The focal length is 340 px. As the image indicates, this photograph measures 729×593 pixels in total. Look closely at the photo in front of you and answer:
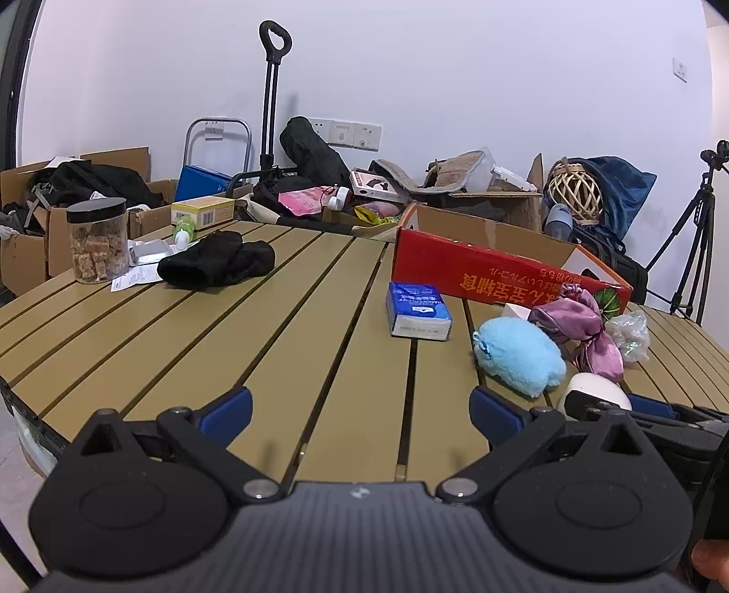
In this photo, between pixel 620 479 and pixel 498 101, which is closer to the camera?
pixel 620 479

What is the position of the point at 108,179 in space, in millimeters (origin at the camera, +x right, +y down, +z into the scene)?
(-853, -423, 850)

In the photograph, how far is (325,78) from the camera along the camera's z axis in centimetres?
99.6

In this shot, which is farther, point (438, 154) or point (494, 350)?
point (438, 154)

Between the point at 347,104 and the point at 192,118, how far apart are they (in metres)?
0.640

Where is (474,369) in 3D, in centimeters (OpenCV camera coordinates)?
(9.8, 5.6, 28.4)

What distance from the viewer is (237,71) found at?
3.297 ft

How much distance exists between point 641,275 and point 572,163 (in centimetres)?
41.3

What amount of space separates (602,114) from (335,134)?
99.4cm

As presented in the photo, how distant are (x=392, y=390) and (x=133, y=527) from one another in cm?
21.9

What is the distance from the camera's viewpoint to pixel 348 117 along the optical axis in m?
1.047

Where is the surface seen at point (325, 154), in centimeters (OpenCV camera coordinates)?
(-11.7, -47.6, 100.0)

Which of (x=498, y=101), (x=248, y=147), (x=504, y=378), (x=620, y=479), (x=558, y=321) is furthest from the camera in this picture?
(x=248, y=147)

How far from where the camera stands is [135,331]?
0.853ft

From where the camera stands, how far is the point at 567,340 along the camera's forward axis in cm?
30.4

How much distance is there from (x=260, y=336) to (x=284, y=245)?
0.273 meters

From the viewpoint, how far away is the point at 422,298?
1.103 ft

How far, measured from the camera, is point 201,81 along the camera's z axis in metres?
1.029

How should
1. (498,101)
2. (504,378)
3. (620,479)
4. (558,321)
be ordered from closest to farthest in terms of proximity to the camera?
1. (620,479)
2. (504,378)
3. (558,321)
4. (498,101)

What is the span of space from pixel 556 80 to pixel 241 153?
1183mm

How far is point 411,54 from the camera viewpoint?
917mm

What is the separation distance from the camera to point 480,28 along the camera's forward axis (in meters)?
0.830

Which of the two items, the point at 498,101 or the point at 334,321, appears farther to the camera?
the point at 498,101
